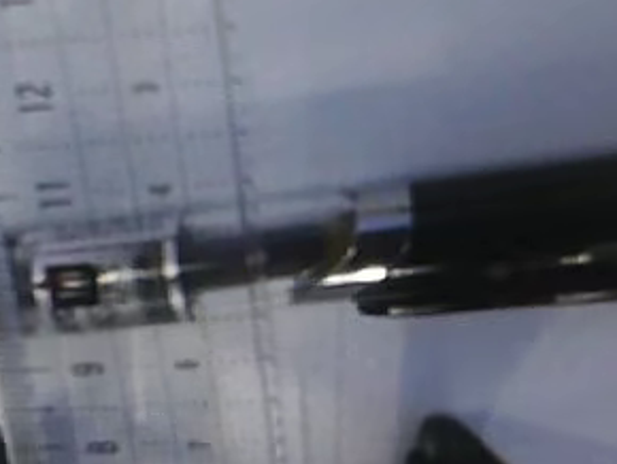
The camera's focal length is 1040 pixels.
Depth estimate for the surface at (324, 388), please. 0.119 m
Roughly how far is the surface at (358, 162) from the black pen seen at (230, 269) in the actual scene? 0.017 m
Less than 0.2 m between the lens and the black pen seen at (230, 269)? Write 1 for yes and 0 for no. 1
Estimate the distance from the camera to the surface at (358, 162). 0.109 m
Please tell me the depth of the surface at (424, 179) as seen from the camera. 0.107 m
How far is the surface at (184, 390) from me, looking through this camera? 0.112 m
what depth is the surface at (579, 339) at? 0.115 m
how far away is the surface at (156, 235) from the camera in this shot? 0.103 m
